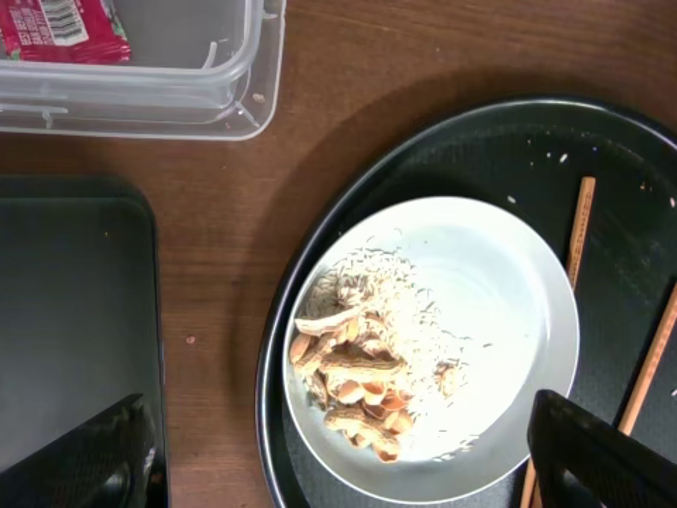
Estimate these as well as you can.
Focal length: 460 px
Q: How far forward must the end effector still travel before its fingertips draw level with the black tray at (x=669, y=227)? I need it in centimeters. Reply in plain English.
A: Still 23 centimeters.
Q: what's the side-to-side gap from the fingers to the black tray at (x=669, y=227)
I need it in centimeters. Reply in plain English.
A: I'd say 23 centimeters right.
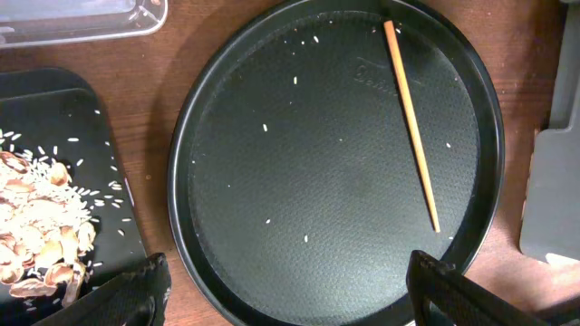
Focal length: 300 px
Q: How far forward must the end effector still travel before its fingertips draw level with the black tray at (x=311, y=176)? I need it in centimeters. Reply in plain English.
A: Still 19 centimeters.
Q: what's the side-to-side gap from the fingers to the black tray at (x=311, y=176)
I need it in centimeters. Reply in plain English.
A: I'd say 2 centimeters right.
